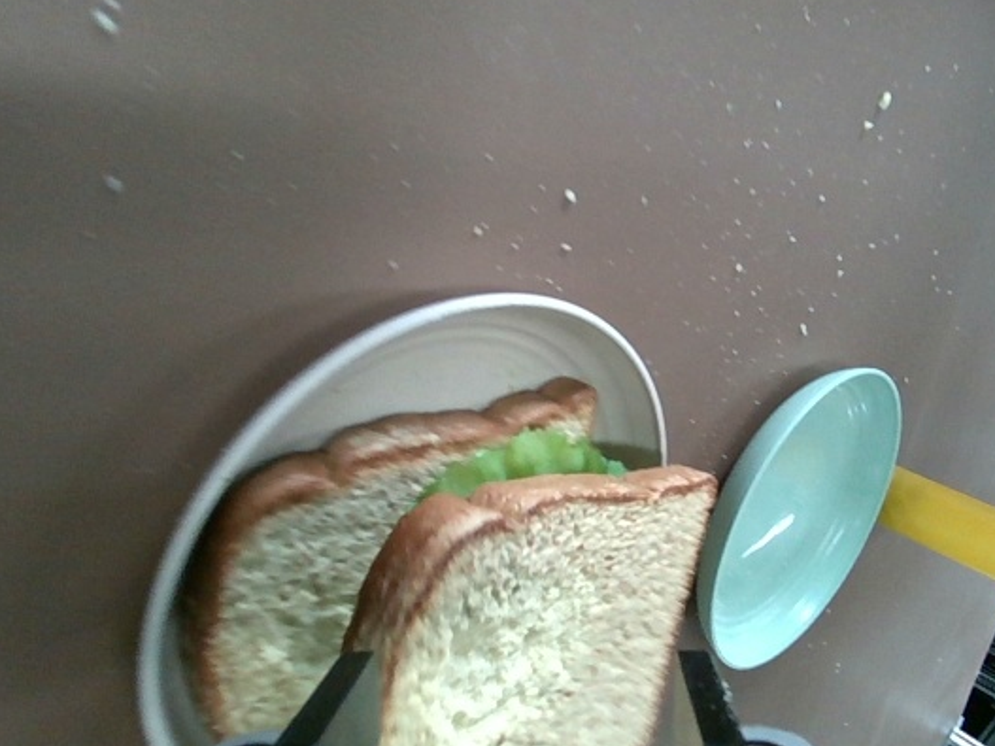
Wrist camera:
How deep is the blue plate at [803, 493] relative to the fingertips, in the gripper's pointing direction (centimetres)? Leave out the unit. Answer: 32.3
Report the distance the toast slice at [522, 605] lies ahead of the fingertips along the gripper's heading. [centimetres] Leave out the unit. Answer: 2.8
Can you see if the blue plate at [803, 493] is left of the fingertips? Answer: no
